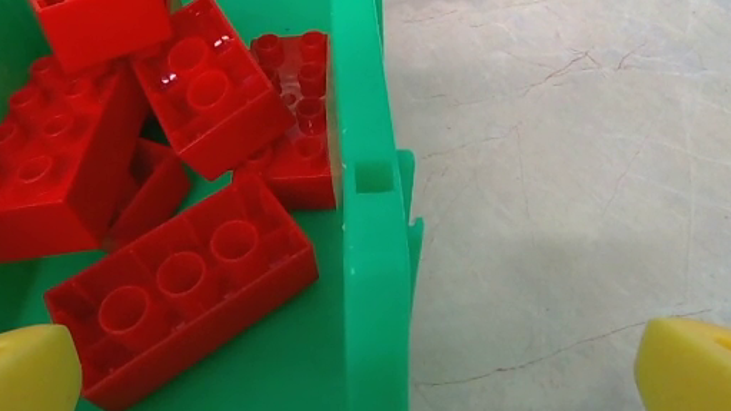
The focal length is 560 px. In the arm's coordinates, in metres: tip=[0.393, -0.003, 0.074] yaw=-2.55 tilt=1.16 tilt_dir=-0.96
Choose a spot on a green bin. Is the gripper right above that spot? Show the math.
Green bin: at (375, 225)
Where the gripper would land: (355, 351)
Gap right in the picture ≈ 0.004 m
Gap up in the picture ≈ 0.015 m
Picture right, in the arm's axes = (cos(yaw), sin(yaw)) = (cos(-2.55), sin(-2.55)) = (-0.830, -0.558)
Picture up, in the arm's axes = (-sin(yaw), cos(yaw)) = (0.558, -0.830)
Move = gap right × picture right + gap up × picture up = 0.004 × (-0.830, -0.558) + 0.015 × (0.558, -0.830) = (0.005, -0.015) m
New position = tip + move = (0.393, -0.003) + (0.005, -0.015) = (0.398, -0.018) m
Distance to move = √(0.005² + (-0.015)²) = 0.016 m
Lined up (within 0.02 m)? 0.016 < 0.02, so yes
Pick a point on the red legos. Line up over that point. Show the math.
Red legos: at (183, 100)
Where the gripper would land: (355, 351)
Gap right in the picture ≈ -0.049 m
Gap up in the picture ≈ 0.079 m
Picture right, in the arm's axes = (cos(yaw), sin(yaw)) = (cos(-2.55), sin(-2.55)) = (-0.830, -0.558)
Picture up, in the arm's axes = (-sin(yaw), cos(yaw)) = (0.558, -0.830)
Move = gap right × picture right + gap up × picture up = -0.049 × (-0.830, -0.558) + 0.079 × (0.558, -0.830) = (0.085, -0.038) m
New position = tip + move = (0.393, -0.003) + (0.085, -0.038) = (0.478, -0.041) m
Distance to move = √(0.085² + (-0.038)²) = 0.093 m
Lined up before the move (within 0.02 m)? 0.093 ≥ 0.02, so no
